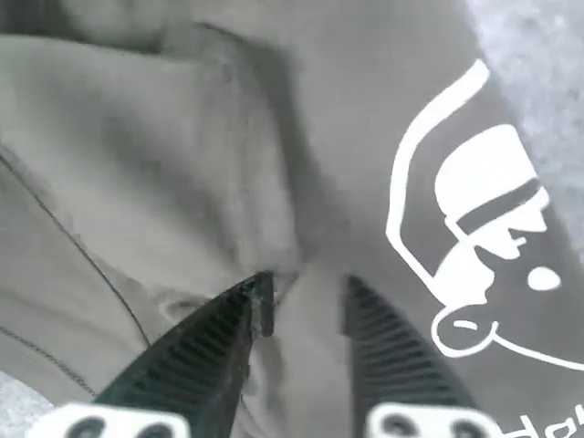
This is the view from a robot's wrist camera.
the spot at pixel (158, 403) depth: 7.9 centimeters
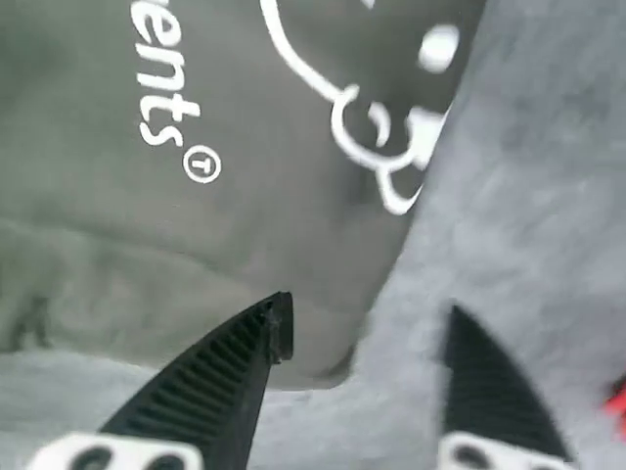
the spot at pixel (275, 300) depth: 12.8 centimeters
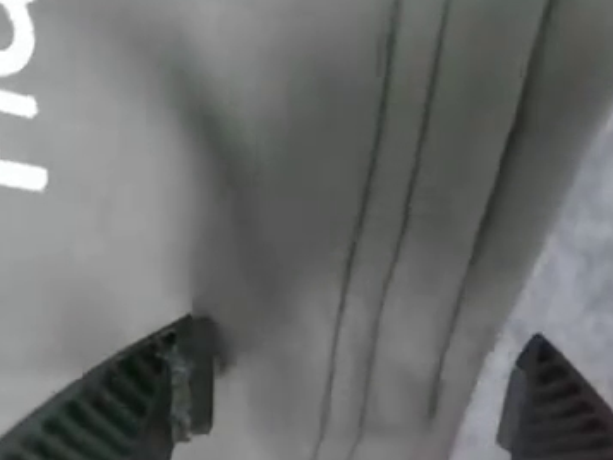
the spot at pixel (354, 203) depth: 12.1 centimeters
